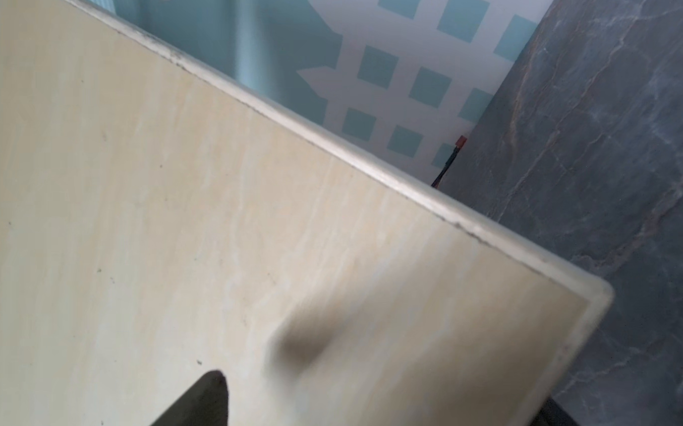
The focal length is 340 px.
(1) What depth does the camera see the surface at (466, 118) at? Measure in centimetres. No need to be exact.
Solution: Approximately 30 centimetres.
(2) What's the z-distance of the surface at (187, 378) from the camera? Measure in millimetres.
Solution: Approximately 118 millimetres.
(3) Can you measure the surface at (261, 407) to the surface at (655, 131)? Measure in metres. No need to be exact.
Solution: Approximately 0.17 metres.
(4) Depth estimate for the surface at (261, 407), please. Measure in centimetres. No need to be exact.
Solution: Approximately 10 centimetres.
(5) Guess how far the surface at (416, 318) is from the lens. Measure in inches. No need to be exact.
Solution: Approximately 3 inches.
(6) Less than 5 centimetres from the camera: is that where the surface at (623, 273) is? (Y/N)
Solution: N.
